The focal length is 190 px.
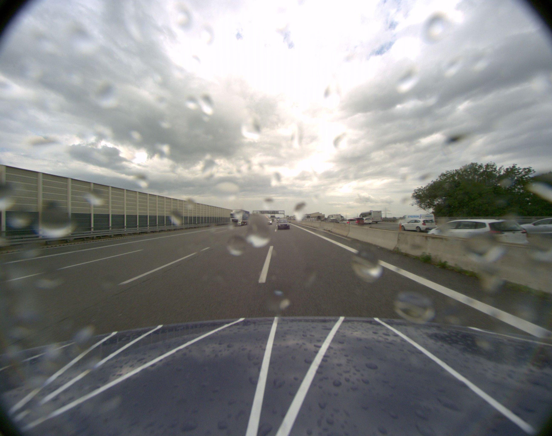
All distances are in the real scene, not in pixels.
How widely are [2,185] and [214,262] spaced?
16826 mm

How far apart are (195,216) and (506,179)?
282 feet

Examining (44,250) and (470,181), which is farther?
(470,181)

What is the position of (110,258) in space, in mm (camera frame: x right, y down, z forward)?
(-7953, 1830, 9261)

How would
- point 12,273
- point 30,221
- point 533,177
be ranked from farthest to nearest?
point 533,177 > point 30,221 > point 12,273

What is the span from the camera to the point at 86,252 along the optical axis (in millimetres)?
11263

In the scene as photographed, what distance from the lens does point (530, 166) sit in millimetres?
52565

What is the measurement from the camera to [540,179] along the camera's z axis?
55767 millimetres

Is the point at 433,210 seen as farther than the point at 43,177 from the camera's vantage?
Yes

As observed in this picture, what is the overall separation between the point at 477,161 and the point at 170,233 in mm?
88904

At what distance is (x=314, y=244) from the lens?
11296 mm

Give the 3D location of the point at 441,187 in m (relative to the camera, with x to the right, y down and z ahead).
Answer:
(49.25, -9.92, 58.03)

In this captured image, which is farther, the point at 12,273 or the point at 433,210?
the point at 433,210

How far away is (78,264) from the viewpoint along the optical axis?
8.09 metres

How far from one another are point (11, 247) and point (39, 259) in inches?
266

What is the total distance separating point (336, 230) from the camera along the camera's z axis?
17133 mm

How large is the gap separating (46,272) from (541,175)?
336ft

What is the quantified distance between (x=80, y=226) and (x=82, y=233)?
174cm

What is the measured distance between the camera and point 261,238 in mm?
15941

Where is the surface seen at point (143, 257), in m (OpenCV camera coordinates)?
(-6.33, 1.76, 9.16)

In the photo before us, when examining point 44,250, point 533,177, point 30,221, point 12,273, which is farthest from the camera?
point 533,177

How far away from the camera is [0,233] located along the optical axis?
494 inches

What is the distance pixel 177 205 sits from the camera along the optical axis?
34540mm
